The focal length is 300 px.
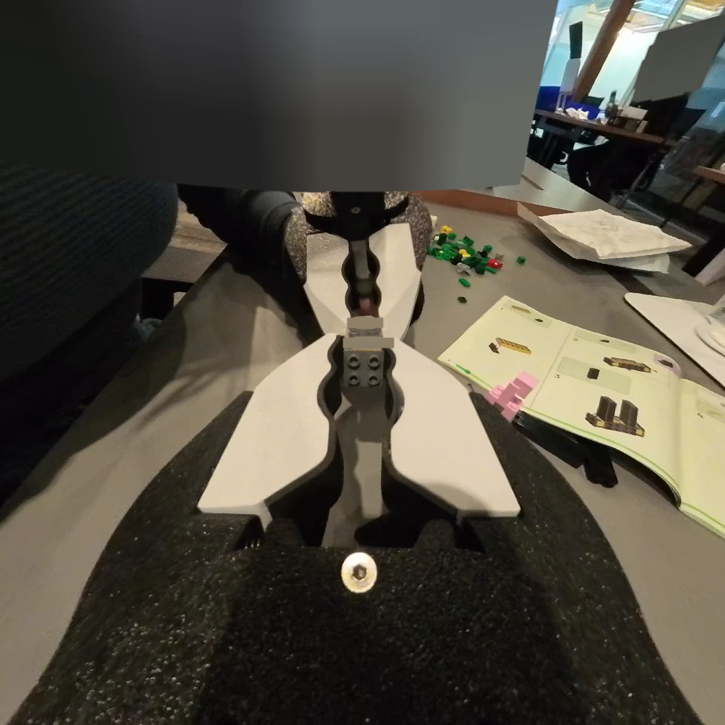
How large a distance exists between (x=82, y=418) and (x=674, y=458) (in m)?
0.401

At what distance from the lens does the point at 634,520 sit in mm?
194

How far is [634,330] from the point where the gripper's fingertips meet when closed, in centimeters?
40.4

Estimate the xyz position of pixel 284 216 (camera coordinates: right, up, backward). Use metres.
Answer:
(-0.072, 0.136, -0.282)

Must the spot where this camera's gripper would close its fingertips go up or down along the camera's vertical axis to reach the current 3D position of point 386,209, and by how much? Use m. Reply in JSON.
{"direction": "up", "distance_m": 0.087}

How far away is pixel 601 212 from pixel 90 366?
32.32 inches

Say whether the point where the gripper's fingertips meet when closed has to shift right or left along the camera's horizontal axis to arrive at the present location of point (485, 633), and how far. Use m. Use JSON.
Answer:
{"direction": "right", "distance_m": 0.017}

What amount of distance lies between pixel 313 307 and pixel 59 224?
0.123 m

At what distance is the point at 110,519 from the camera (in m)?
0.151

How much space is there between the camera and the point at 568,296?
1.353 feet

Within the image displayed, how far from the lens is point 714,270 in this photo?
180.8 cm

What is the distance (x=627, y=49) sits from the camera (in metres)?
3.859

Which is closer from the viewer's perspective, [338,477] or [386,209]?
[338,477]

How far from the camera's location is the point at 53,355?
18.6cm

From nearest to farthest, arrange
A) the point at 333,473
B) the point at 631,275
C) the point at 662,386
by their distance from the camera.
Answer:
the point at 333,473
the point at 662,386
the point at 631,275

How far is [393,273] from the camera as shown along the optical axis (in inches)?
6.70

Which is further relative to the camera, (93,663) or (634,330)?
(634,330)

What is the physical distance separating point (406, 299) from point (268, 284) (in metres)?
0.206

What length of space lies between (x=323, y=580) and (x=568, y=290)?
19.53 inches

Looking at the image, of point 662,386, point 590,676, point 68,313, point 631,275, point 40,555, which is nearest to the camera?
point 590,676

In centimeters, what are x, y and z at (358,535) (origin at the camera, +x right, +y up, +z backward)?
(-0.2, -9.3, -16.4)

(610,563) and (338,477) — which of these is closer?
(610,563)

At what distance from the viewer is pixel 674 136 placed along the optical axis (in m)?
2.476

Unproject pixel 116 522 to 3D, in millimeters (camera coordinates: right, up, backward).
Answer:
(-122, -79, -151)

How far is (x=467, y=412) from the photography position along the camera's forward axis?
3.43 inches

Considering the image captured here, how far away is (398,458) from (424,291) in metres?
0.315

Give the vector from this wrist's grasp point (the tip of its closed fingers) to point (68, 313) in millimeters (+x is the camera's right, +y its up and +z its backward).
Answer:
(-160, 17, -22)
